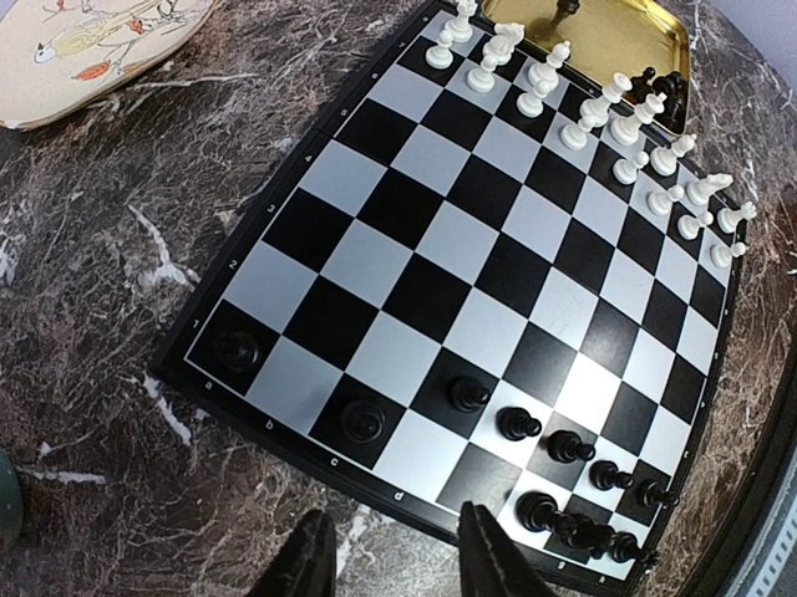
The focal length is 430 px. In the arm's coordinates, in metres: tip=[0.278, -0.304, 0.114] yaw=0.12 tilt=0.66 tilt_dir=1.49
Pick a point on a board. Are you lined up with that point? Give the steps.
Board: pixel (430, 243)
Where the gripper would land if it went straight down: (367, 471)
Gap right in the image ≈ 0.030 m
Gap up in the image ≈ 0.102 m
Image right, in the arm's axes = (cos(yaw), sin(yaw)) = (cos(0.12), sin(0.12)) = (0.993, 0.120)
Image up, in the arm's axes = (-sin(yaw), cos(yaw)) = (-0.120, 0.993)
Move = gap right × image right + gap up × image up = 0.030 × (0.993, 0.120) + 0.102 × (-0.120, 0.993) = (0.018, 0.105) m
Goal = tip + move = (0.278, -0.304) + (0.018, 0.105) = (0.296, -0.199) m
Distance to move = √(0.018² + 0.105²) = 0.107 m
Lined up (within 0.02 m)? 0.107 ≥ 0.02, so no
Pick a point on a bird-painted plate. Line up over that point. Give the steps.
Bird-painted plate: pixel (67, 50)
Where the gripper would land if it went straight down: (367, 471)
Gap right in the image ≈ -0.209 m
Gap up in the image ≈ 0.251 m
Image right, in the arm's axes = (cos(yaw), sin(yaw)) = (cos(0.12), sin(0.12)) = (0.993, 0.120)
Image up, in the arm's axes = (-sin(yaw), cos(yaw)) = (-0.120, 0.993)
Move = gap right × image right + gap up × image up = -0.209 × (0.993, 0.120) + 0.251 × (-0.120, 0.993) = (-0.238, 0.224) m
Goal = tip + move = (0.278, -0.304) + (-0.238, 0.224) = (0.040, -0.080) m
Distance to move = √((-0.238)² + 0.224²) = 0.327 m
Lined up to begin with (within 0.02 m)? 0.327 ≥ 0.02, so no
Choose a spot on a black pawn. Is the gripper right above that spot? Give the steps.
Black pawn: pixel (518, 425)
Where the gripper would land if it went straight down: (367, 471)
Gap right in the image ≈ 0.065 m
Gap up in the image ≈ 0.017 m
Image right, in the arm's axes = (cos(yaw), sin(yaw)) = (cos(0.12), sin(0.12)) = (0.993, 0.120)
Image up, in the arm's axes = (-sin(yaw), cos(yaw)) = (-0.120, 0.993)
Move = gap right × image right + gap up × image up = 0.065 × (0.993, 0.120) + 0.017 × (-0.120, 0.993) = (0.063, 0.025) m
Goal = tip + move = (0.278, -0.304) + (0.063, 0.025) = (0.341, -0.279) m
Distance to move = √(0.063² + 0.025²) = 0.068 m
Lined up (within 0.02 m)? 0.068 ≥ 0.02, so no
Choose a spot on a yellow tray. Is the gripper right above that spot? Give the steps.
Yellow tray: pixel (627, 36)
Where the gripper would land if it went straight down: (367, 471)
Gap right in the image ≈ 0.222 m
Gap up in the image ≈ 0.310 m
Image right, in the arm's axes = (cos(yaw), sin(yaw)) = (cos(0.12), sin(0.12)) = (0.993, 0.120)
Image up, in the arm's axes = (-sin(yaw), cos(yaw)) = (-0.120, 0.993)
Move = gap right × image right + gap up × image up = 0.222 × (0.993, 0.120) + 0.310 × (-0.120, 0.993) = (0.183, 0.334) m
Goal = tip + move = (0.278, -0.304) + (0.183, 0.334) = (0.461, 0.030) m
Distance to move = √(0.183² + 0.334²) = 0.381 m
Lined up (within 0.02 m)? 0.381 ≥ 0.02, so no
